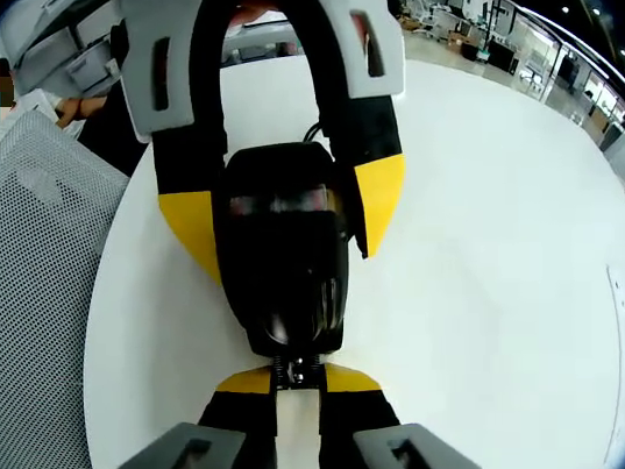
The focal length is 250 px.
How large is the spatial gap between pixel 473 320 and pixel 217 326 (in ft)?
0.528

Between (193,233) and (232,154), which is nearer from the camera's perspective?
(193,233)

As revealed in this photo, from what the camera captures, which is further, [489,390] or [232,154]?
[232,154]

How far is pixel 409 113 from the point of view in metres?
0.239

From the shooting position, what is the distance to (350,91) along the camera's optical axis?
7.1 centimetres

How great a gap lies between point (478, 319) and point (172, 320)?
0.199 meters

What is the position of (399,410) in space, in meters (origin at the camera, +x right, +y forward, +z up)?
(0.050, 0.104, -0.095)

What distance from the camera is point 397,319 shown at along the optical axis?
131mm

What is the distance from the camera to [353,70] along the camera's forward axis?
67 millimetres

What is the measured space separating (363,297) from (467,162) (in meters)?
0.173

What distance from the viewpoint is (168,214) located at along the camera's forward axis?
0.262 ft

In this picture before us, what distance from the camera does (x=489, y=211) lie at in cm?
16.9

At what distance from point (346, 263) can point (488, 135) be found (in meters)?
0.286

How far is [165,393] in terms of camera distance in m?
0.108

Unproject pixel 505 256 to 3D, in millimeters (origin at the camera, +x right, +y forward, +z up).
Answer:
(151, 148, -14)

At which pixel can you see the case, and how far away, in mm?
(278, 256), 72 mm

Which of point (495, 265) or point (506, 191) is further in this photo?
point (506, 191)

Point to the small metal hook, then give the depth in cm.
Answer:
(295, 369), 10.8 cm

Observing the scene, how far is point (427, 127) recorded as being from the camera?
226mm
